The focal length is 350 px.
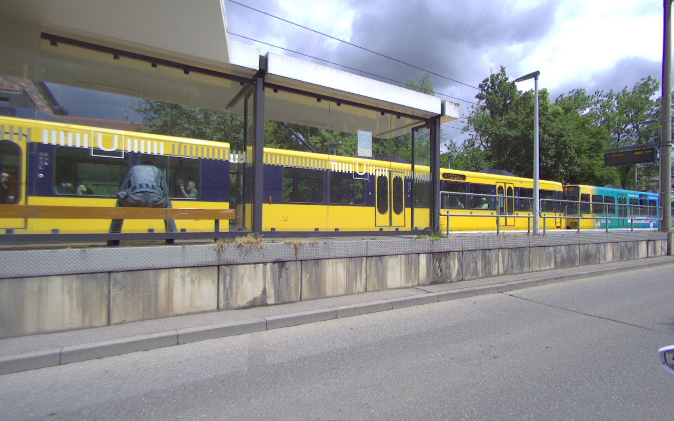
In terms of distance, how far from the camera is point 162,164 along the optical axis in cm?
433

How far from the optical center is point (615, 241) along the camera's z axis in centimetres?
1091

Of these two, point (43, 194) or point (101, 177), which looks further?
point (43, 194)

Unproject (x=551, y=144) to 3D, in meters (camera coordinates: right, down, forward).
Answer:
(15.79, -4.91, 25.78)

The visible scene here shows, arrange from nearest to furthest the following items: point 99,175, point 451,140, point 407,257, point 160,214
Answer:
point 99,175
point 160,214
point 407,257
point 451,140

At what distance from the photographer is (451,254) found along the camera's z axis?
22.7ft

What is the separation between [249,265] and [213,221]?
76cm

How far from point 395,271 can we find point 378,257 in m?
0.48

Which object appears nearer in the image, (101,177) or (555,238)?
(101,177)

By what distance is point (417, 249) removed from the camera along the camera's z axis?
6.44m

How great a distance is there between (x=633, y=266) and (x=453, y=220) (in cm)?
638

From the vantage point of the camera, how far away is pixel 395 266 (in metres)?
6.12

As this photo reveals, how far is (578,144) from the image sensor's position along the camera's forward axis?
30864 millimetres

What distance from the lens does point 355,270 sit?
5.70 meters

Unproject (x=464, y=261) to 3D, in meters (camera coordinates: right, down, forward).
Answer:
(2.56, 0.96, 7.09)

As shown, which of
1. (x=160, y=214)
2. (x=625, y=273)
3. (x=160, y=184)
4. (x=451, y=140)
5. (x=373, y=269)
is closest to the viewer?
(x=160, y=214)

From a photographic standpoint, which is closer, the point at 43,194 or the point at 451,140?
the point at 43,194

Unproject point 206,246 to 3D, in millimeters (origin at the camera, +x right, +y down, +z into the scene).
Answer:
(-1713, 411, 4447)

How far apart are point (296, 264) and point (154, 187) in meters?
2.17

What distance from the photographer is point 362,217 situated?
12.5 metres

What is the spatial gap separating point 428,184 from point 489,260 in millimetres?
2308

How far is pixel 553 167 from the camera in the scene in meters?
27.4

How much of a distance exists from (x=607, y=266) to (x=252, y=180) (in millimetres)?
9676
